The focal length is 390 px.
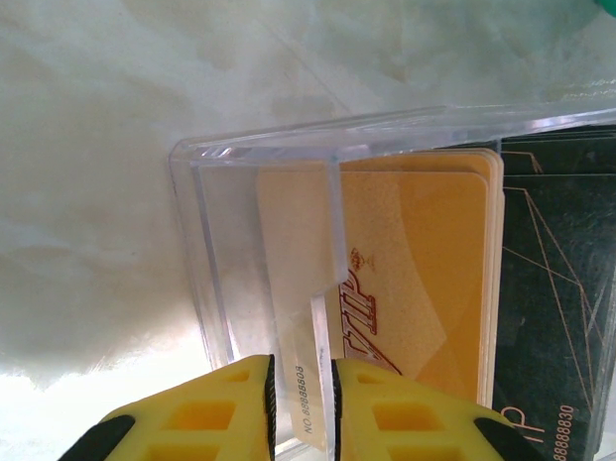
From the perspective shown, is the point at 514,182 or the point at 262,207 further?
the point at 262,207

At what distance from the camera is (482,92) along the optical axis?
14.1 centimetres

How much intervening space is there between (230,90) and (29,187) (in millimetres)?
51

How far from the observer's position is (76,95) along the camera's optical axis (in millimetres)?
82

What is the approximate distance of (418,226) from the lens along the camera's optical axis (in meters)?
0.081

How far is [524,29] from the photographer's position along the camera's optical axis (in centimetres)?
14.5

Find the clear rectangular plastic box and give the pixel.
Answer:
(203,241)

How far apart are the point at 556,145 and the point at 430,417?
0.058 metres

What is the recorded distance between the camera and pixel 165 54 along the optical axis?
3.50 inches

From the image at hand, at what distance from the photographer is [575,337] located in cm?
8.8

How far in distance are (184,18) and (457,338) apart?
9.5 centimetres

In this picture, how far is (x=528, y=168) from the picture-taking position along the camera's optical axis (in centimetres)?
8.1

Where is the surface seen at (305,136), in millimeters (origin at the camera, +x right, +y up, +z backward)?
(-1, 26, -108)

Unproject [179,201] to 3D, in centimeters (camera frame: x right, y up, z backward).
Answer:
(-3.2, 0.7, -9.8)

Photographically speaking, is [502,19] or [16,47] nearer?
[16,47]

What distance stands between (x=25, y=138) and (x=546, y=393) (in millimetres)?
133

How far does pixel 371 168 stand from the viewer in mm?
85

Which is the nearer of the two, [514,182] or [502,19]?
[514,182]
